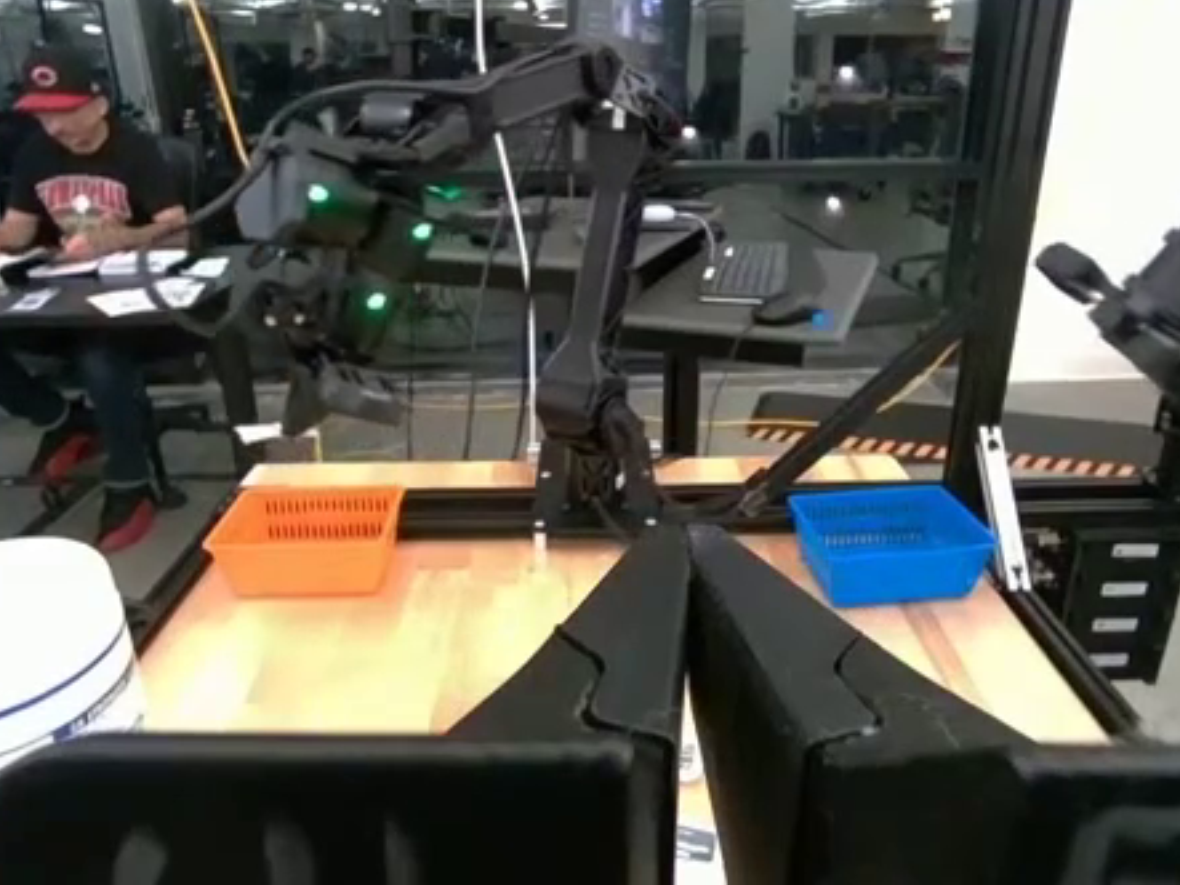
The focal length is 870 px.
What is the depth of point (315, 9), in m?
3.118
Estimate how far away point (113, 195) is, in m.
2.258
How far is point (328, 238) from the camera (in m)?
0.560
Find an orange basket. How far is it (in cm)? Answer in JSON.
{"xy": [275, 563], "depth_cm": 73.3}
